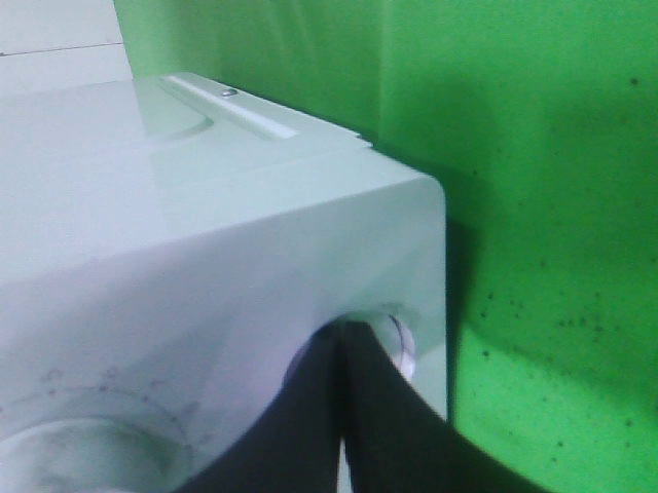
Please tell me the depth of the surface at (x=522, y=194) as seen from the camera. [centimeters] 10.9
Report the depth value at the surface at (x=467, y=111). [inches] 4.8
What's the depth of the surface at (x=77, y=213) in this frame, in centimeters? 11.1
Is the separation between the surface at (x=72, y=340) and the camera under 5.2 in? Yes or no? yes
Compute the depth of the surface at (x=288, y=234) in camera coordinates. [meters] 0.106
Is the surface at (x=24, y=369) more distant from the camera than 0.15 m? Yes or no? no
